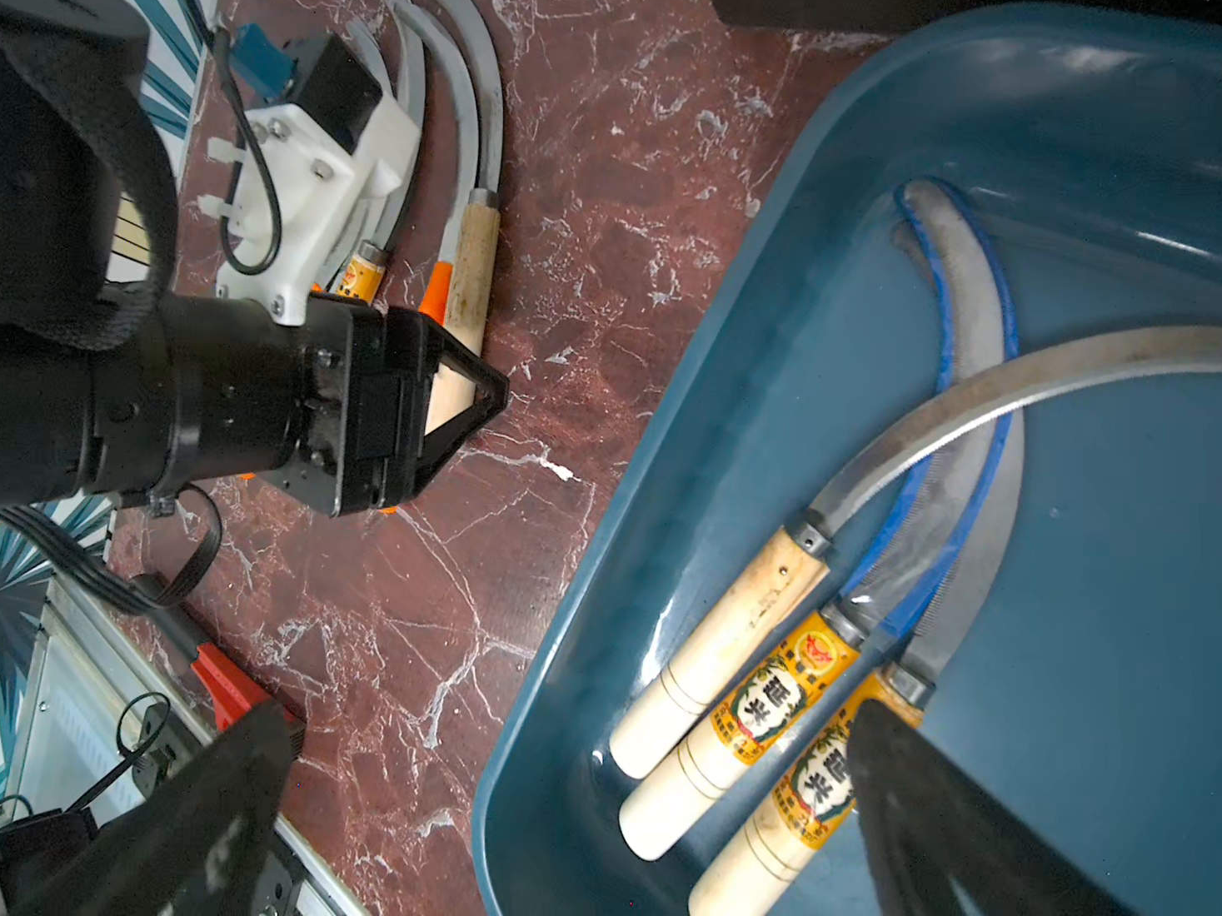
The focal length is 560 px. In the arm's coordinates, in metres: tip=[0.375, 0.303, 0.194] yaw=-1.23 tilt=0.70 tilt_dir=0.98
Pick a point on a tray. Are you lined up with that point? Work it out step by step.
Tray: pixel (1156, 705)
Spot straight below the gripper: (741, 562)
Offset right in the image ~ 0.133 m
Offset up in the image ~ -0.033 m
Image right, in the arm's axes = (cos(yaw), sin(yaw)) = (cos(-1.23), sin(-1.23)) = (0.334, -0.942)
Image up, in the arm's axes = (-sin(yaw), cos(yaw)) = (0.942, 0.334)
Move = offset right * image right + offset up * image up = 0.133 * (0.334, -0.942) + (-0.033) * (0.942, 0.334) = (0.013, -0.136) m
Target = tip + move = (0.375, 0.303) + (0.013, -0.136) = (0.388, 0.167) m
Length of the move = sqrt(0.013**2 + (-0.136)**2) = 0.137 m
Lined up (within 0.02 m)? 0.137 >= 0.02, so no
